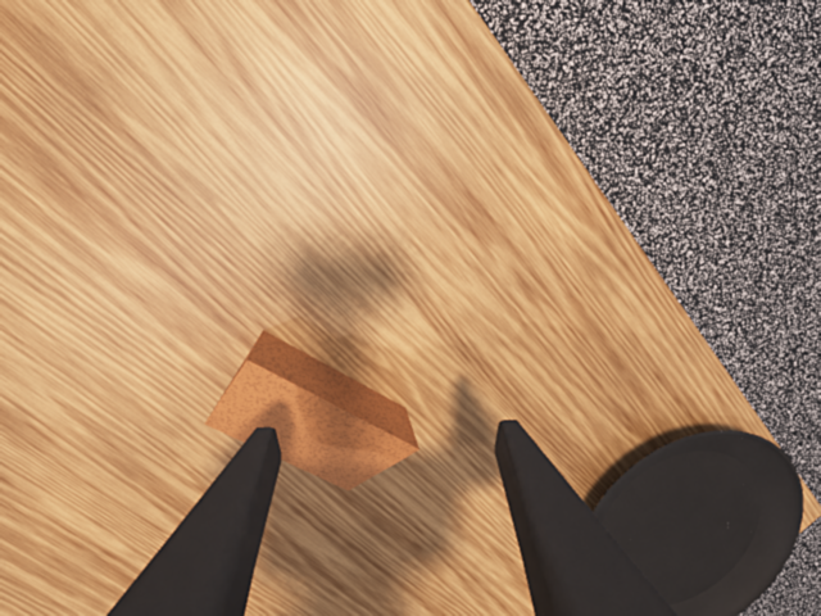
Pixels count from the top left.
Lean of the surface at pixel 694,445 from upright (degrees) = 65
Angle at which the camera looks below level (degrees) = 73
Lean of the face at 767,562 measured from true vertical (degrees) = 59
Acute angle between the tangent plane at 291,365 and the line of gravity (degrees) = 0
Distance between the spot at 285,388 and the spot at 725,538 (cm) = 26.4
